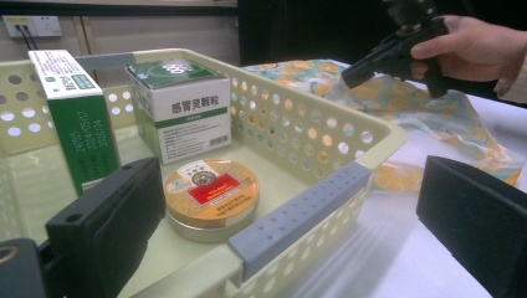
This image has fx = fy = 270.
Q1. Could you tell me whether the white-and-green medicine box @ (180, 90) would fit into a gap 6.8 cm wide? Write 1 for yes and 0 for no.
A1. 0

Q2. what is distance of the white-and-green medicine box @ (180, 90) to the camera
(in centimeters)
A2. Roughly 23.5 cm.

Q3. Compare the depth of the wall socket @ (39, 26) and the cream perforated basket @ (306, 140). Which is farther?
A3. The wall socket.

